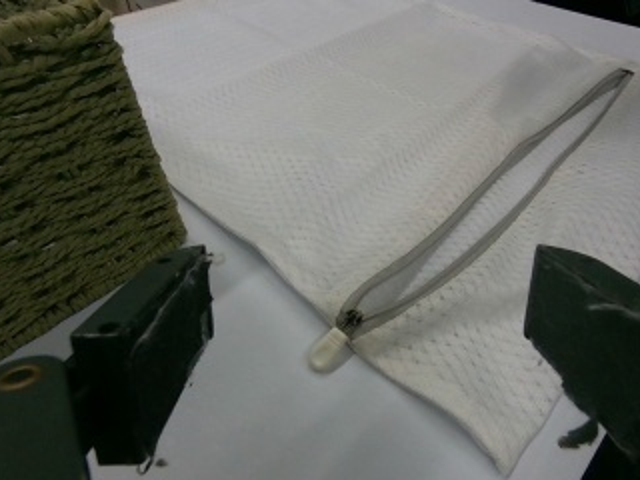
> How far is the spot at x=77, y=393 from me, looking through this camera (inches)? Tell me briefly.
The depth is 2.5 inches.
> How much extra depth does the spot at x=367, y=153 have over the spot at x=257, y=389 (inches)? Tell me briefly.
The spot at x=367, y=153 is farther by 4.7 inches.
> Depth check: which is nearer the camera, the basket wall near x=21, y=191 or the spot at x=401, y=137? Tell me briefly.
The basket wall near x=21, y=191 is closer to the camera.
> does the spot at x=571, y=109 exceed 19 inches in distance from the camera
no
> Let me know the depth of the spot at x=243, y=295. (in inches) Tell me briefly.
Close to 8.5 inches.
